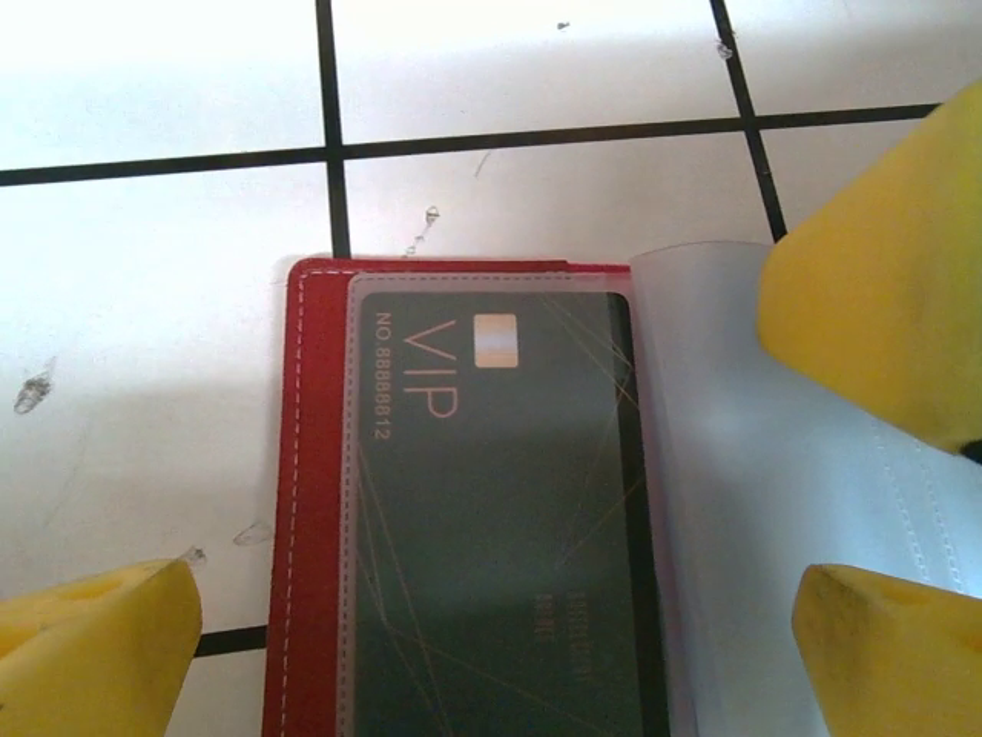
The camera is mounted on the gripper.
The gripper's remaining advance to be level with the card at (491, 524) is eighteen millimetres.
